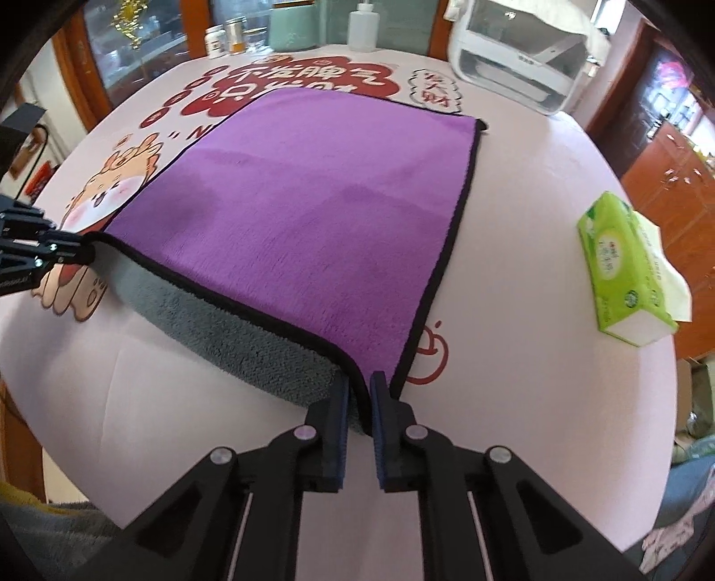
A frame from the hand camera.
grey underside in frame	Yes
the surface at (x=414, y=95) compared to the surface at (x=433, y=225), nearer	The surface at (x=433, y=225)
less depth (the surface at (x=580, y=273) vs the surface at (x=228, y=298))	The surface at (x=228, y=298)
